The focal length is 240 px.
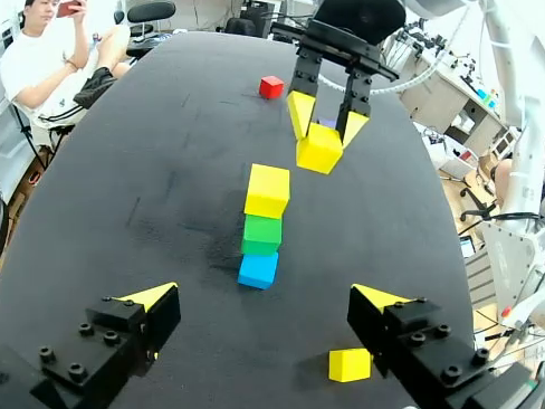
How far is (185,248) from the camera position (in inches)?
8.88

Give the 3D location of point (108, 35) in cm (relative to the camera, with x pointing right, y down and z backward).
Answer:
(-78.6, -82.6, -70.5)

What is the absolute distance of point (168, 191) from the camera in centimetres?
25.5

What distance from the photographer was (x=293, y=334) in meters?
0.202

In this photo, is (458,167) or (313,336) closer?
(313,336)

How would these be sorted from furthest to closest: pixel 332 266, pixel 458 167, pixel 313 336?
1. pixel 458 167
2. pixel 332 266
3. pixel 313 336

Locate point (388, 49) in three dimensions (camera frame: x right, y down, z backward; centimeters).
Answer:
(126.2, -164.9, -189.9)

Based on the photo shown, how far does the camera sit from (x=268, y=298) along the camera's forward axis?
0.713 ft

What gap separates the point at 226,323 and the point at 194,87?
386 mm

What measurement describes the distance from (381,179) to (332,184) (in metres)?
0.097

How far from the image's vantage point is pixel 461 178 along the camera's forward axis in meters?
1.721

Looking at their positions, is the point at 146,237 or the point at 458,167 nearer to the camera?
the point at 146,237

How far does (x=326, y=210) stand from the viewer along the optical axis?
0.288 m

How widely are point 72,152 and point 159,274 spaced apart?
0.799ft

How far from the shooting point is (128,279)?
19.3 centimetres

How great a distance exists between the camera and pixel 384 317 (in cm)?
7.0

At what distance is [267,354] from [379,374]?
130mm
